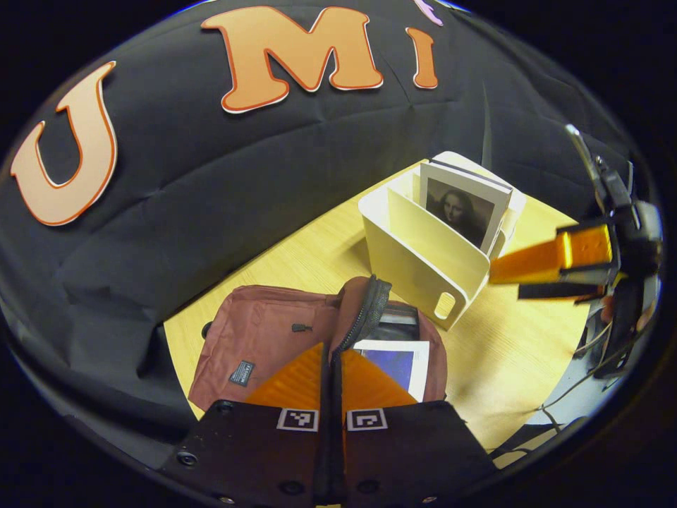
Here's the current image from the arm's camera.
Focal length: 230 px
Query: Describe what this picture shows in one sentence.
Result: A gripper with orange fingers is over an open maroon bag with a blue and white item in it, next to a cream holder containing a book with a portrait on its cover, while a second gripper reaches in from the right.
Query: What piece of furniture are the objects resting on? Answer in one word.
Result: Table
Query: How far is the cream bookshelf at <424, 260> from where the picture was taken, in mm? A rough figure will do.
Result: 308
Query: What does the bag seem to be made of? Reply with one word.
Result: Fabric
